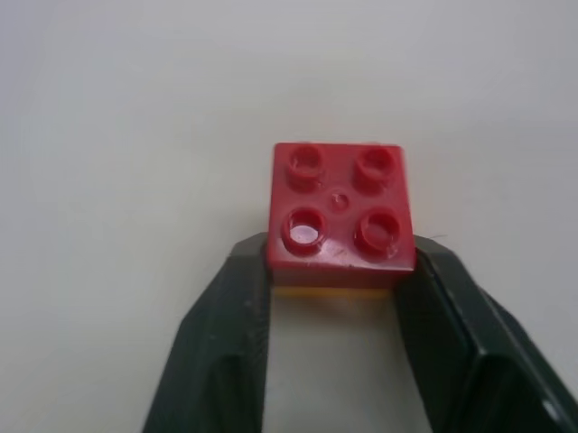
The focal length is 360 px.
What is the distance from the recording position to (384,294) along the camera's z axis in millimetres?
90

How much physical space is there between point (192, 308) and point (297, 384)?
0.035 m

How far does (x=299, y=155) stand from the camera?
0.287 ft

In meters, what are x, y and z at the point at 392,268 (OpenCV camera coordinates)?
(0.022, 0.011, 0.077)

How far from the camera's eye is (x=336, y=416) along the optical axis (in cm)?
8.1

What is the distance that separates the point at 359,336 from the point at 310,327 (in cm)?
1.3

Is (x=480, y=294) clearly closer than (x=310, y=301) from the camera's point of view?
Yes

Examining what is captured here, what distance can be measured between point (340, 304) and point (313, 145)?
4.2 cm

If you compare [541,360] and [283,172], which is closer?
[541,360]

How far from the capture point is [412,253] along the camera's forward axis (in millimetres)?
78

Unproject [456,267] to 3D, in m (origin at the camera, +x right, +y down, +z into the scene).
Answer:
(0.035, 0.010, 0.074)

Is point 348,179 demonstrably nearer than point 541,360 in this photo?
No

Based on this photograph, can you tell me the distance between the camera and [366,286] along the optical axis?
0.087m

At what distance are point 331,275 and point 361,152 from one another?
31 millimetres

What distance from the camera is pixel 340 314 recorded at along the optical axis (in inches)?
3.65

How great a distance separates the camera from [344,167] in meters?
0.087

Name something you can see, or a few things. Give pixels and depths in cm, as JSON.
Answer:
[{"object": "studded red block", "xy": [340, 213], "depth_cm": 8.2}]

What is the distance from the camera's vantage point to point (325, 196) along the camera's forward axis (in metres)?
0.084
